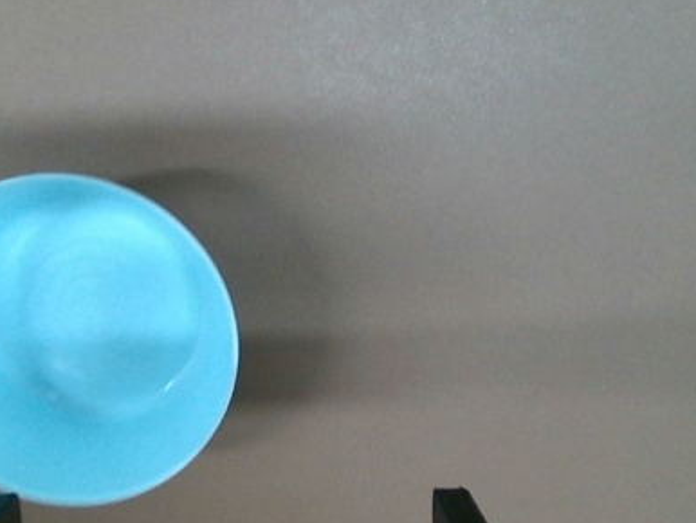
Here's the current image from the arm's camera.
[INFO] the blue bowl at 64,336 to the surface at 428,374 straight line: 152 mm
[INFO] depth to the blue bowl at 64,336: 278 mm
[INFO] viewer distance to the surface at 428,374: 297 mm
